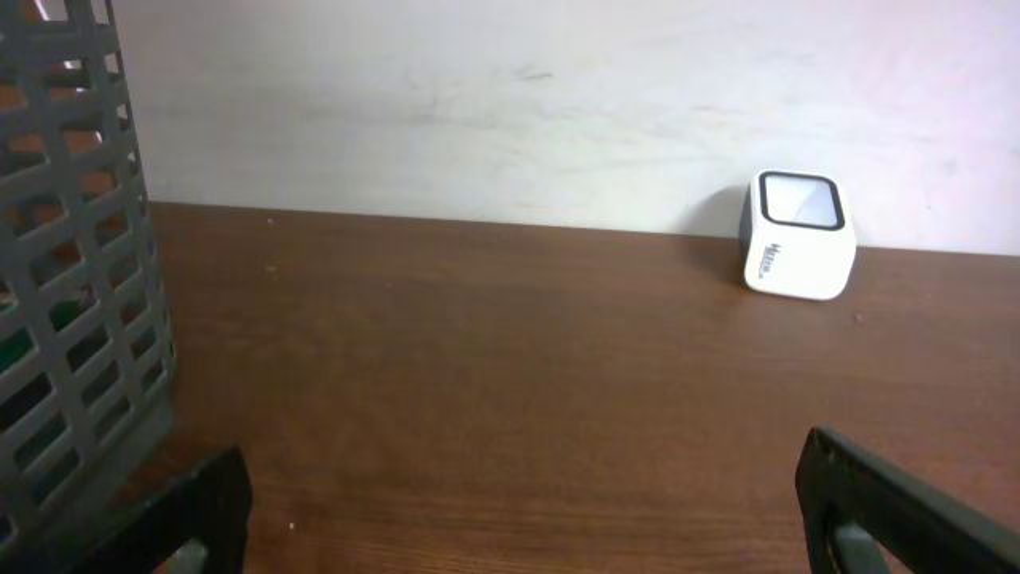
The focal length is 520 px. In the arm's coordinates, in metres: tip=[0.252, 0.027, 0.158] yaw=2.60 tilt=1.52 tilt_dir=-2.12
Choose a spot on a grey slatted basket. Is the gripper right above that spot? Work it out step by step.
Grey slatted basket: at (86, 345)
Where the gripper would land: below the picture
Error right in the picture ≈ -0.200 m
Error up in the picture ≈ 0.134 m
Picture right, in the arm's axes = (cos(yaw), sin(yaw)) = (cos(2.60), sin(2.60)) = (-0.857, 0.516)
Picture up, in the arm's axes = (-sin(yaw), cos(yaw)) = (-0.516, -0.857)
Move = error right * picture right + error up * picture up = -0.200 * (-0.857, 0.516) + 0.134 * (-0.516, -0.857) = (0.102, -0.218) m
Goal = tip + move = (0.252, 0.027) + (0.102, -0.218) = (0.354, -0.191) m
Distance to move = sqrt(0.102^2 + (-0.218)^2) = 0.241 m
Lined up (within 0.02 m)? 0.241 >= 0.02, so no
